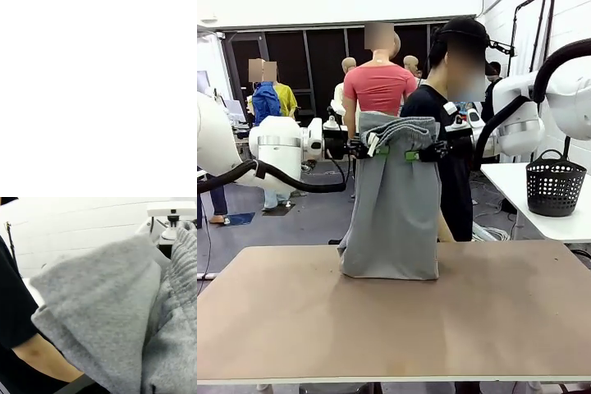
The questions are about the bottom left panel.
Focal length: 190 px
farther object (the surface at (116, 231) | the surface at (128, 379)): surface at (116, 231)
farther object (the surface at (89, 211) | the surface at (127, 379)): surface at (89, 211)
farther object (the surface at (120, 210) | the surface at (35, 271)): surface at (35, 271)
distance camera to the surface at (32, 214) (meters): 1.8
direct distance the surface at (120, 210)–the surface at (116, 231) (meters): 0.2
